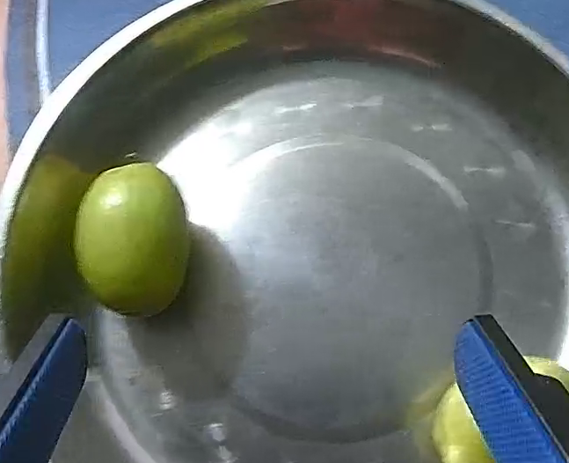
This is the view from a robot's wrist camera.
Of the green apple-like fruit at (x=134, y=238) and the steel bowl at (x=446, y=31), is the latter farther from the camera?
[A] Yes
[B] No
A
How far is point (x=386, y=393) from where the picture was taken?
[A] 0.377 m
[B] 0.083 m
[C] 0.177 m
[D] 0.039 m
C
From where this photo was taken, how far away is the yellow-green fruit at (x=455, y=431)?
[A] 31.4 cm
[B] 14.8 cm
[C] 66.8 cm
B
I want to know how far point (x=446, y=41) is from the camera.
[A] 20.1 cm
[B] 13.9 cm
A
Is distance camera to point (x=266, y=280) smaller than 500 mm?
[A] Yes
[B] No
A
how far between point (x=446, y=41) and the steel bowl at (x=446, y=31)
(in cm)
0.4 cm
